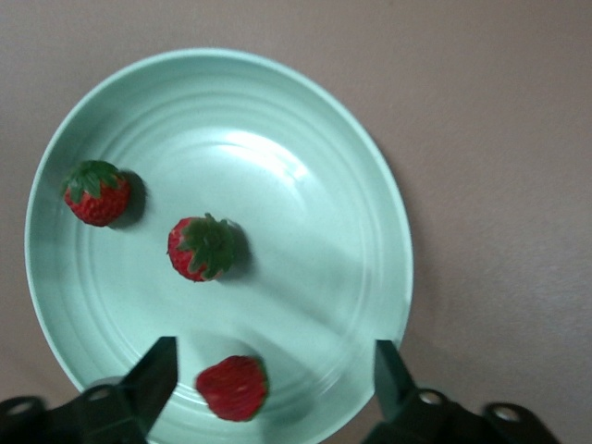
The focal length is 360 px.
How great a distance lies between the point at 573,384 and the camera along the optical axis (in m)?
0.161

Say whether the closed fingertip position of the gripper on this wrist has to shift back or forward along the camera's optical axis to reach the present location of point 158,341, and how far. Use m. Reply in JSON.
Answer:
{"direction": "back", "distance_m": 0.021}

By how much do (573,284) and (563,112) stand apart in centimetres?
7.5

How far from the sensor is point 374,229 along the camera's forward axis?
159mm

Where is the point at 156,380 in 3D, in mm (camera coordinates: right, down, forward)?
(-52, 57, 130)

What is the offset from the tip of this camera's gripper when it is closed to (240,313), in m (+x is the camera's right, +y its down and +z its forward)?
(-0.020, -0.017, 0.023)

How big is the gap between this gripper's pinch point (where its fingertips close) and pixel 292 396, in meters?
0.029

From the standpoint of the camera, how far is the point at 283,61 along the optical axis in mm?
177

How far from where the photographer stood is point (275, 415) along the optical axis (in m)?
0.181

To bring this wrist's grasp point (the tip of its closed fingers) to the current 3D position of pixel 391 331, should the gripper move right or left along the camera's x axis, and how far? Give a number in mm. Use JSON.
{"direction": "right", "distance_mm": 51}

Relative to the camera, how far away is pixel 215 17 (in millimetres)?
182

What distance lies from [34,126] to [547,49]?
10.72 inches

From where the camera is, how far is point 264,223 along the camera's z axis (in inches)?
7.10

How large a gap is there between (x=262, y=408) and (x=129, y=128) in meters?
0.160

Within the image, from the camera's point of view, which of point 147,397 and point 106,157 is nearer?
point 147,397

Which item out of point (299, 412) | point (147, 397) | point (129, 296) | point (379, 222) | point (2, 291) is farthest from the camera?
point (2, 291)

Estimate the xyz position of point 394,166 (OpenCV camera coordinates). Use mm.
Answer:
(45, -28, 169)

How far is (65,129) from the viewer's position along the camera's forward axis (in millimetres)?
178

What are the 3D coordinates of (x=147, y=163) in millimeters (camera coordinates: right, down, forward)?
(-81, -34, 191)

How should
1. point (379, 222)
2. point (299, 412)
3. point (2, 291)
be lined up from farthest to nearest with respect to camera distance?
point (2, 291), point (299, 412), point (379, 222)

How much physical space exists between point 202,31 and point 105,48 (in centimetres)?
5.9

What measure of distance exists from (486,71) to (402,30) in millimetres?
42

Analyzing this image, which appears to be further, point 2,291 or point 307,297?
point 2,291

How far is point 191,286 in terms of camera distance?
19.3 cm

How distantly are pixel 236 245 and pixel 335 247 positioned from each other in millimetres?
52

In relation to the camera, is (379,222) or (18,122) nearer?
(379,222)

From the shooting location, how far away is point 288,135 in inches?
6.67
